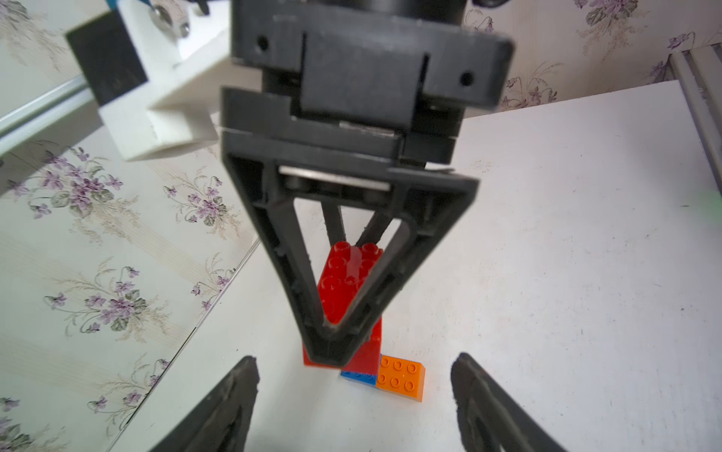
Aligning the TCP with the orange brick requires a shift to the right.
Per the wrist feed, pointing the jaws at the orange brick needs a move down.
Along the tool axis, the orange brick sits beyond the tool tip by 11.6 centimeters.
